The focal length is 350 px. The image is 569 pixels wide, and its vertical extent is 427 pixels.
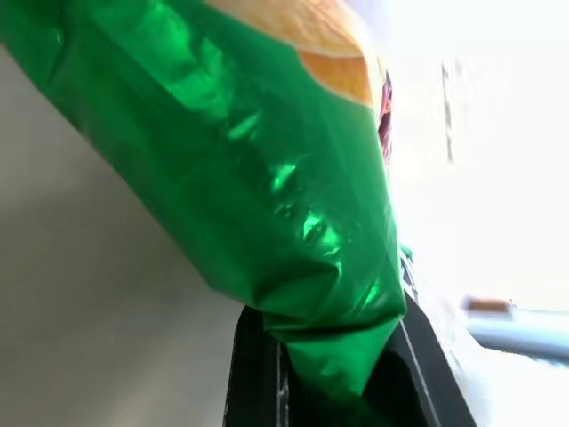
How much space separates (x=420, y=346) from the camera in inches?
2.39

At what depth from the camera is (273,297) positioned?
58mm

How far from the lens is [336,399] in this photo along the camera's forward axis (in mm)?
60

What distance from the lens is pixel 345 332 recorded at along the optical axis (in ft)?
0.189

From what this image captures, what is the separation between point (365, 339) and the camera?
0.058m

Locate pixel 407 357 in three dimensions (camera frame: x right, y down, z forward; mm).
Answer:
(22, 24, 58)

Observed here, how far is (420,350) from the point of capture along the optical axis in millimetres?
60

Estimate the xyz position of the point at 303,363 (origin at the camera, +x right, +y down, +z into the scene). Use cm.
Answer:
(0.4, 2.5, 5.9)

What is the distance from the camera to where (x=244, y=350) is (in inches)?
2.40

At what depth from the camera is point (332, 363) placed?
0.058 metres

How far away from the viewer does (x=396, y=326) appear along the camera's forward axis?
6.2 centimetres
